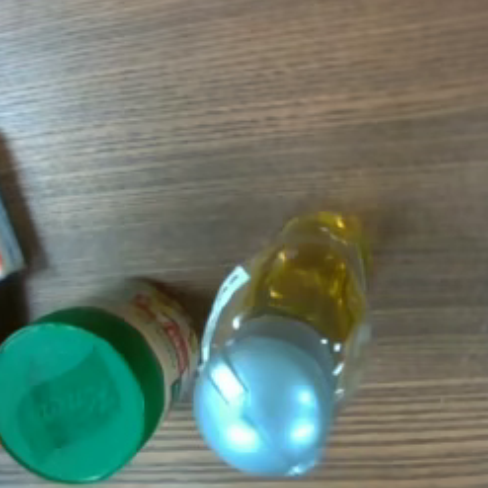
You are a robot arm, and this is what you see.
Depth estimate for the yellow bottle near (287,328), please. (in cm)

around 14.6 centimeters

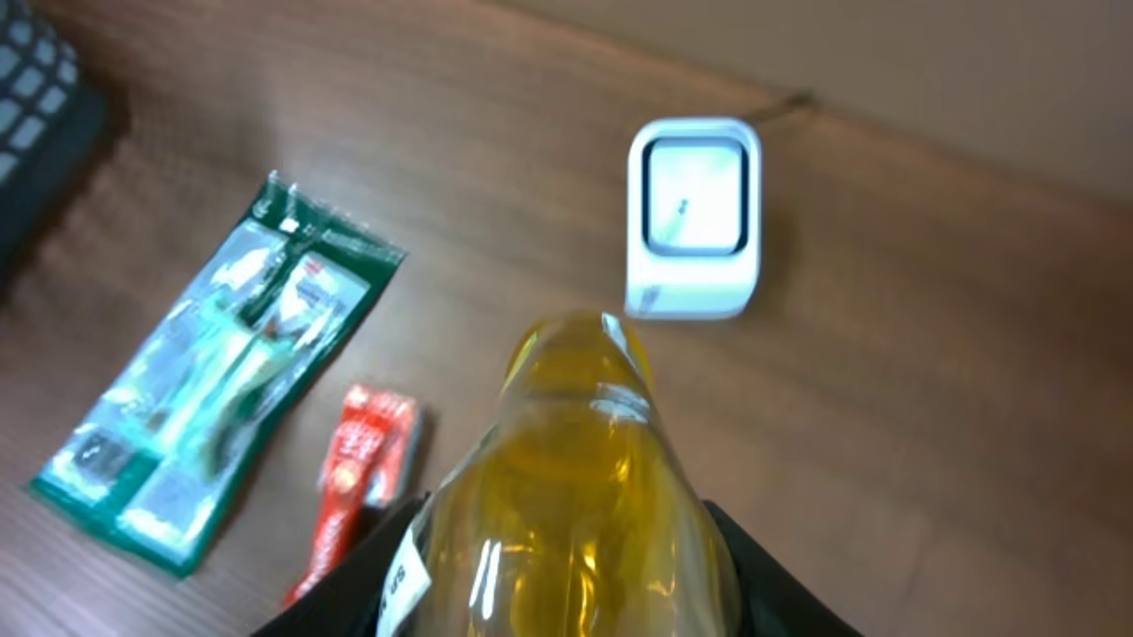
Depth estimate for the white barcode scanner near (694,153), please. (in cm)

around 38.7 centimeters

